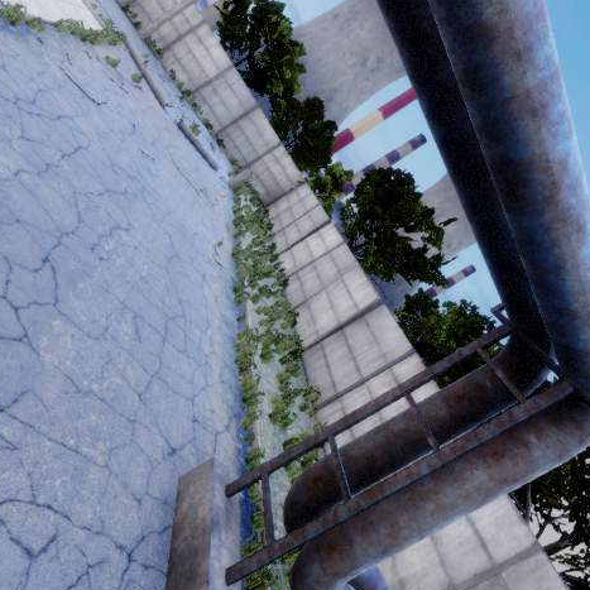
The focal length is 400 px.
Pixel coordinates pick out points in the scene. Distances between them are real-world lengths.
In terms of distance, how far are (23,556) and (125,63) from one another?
17.2m

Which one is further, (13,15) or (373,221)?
(373,221)

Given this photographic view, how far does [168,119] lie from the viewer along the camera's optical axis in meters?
17.6

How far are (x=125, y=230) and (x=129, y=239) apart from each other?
0.23m

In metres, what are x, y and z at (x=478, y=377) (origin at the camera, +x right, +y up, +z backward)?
(2.35, -1.03, -5.17)

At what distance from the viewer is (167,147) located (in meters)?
14.8

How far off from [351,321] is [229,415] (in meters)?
8.03

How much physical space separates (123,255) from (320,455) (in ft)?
24.6

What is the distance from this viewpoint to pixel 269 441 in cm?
910

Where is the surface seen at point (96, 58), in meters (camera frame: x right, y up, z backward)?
(-6.45, 7.74, -12.91)

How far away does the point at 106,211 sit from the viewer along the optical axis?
805 centimetres

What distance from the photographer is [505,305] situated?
15.0 ft

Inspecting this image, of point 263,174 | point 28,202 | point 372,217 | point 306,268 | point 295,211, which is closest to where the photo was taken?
point 28,202

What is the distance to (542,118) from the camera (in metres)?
2.39

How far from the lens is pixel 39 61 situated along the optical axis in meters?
8.98

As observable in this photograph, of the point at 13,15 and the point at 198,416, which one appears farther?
the point at 13,15

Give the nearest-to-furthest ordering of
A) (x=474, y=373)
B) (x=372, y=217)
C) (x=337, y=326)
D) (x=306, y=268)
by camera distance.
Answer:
(x=474, y=373)
(x=337, y=326)
(x=306, y=268)
(x=372, y=217)

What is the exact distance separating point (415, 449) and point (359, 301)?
1061cm

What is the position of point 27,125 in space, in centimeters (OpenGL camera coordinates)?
(-469, 300, -712)

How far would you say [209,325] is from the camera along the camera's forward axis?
31.2 ft

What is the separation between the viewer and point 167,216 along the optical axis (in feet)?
35.8

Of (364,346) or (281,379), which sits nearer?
(281,379)

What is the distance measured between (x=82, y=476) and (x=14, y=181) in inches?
170
